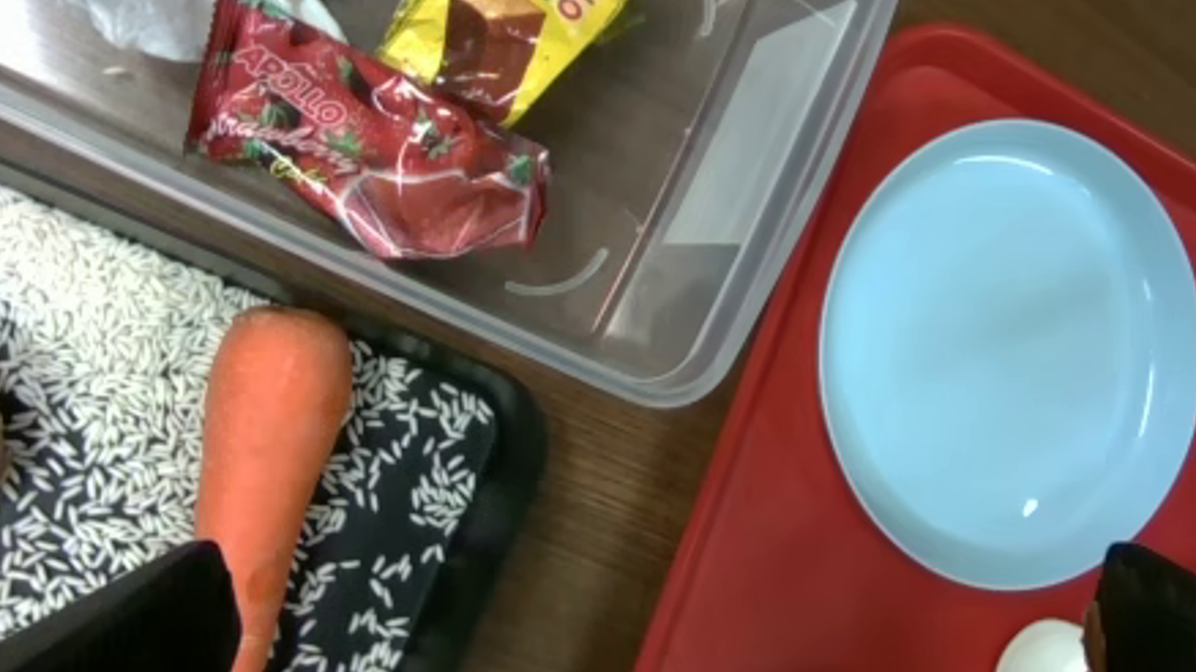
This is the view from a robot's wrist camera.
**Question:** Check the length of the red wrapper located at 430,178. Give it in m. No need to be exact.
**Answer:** That's around 0.11 meters.

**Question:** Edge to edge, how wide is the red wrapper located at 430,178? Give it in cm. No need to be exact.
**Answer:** 5 centimeters or so.

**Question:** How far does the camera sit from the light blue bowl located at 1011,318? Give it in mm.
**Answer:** Estimated at 371 millimeters.

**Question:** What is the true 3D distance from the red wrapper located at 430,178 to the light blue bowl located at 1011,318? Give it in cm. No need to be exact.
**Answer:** Looks like 24 centimeters.

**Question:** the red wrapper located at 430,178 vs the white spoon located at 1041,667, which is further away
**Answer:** That's the white spoon.

